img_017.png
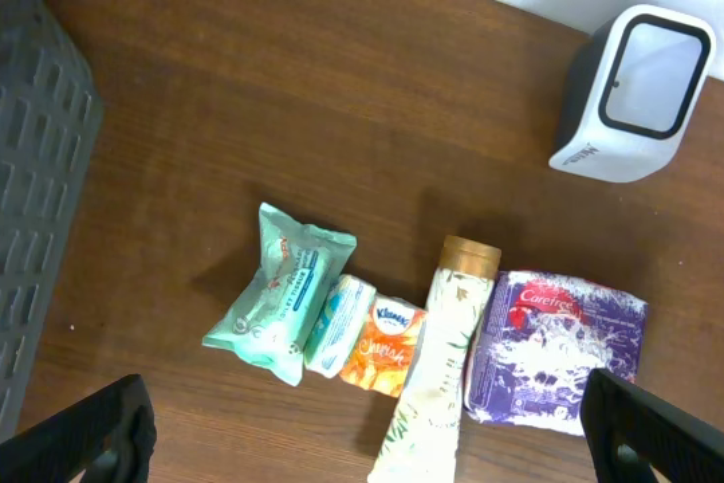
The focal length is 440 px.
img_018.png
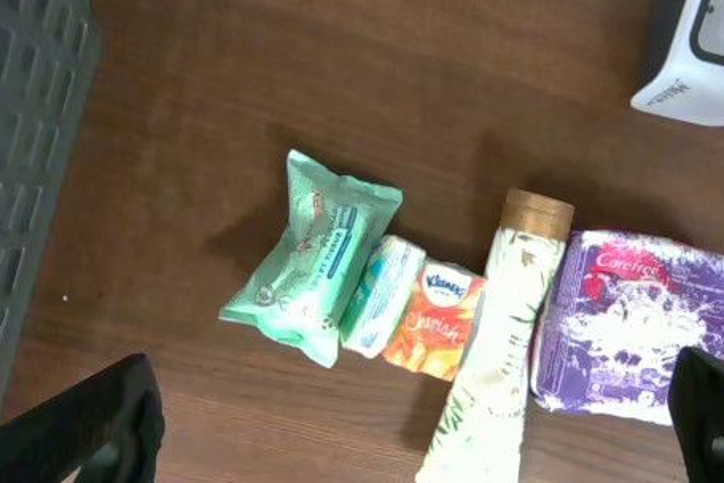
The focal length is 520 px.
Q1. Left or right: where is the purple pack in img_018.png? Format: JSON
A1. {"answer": "right"}

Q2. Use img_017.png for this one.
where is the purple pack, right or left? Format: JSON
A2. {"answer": "right"}

